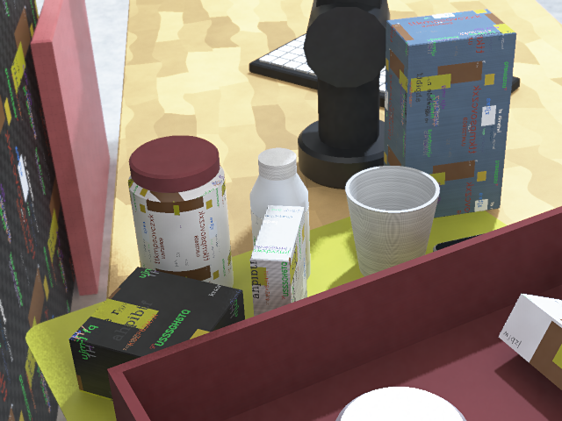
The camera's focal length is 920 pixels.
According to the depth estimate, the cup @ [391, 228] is 716 millimetres from the camera.
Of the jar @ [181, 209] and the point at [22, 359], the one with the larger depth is the point at [22, 359].
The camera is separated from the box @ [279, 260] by 641 millimetres.
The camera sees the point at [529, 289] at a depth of 724 millimetres.
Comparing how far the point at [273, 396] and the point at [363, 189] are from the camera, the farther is the point at [363, 189].
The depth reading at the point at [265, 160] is 715 millimetres.
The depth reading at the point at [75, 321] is 732 millimetres.
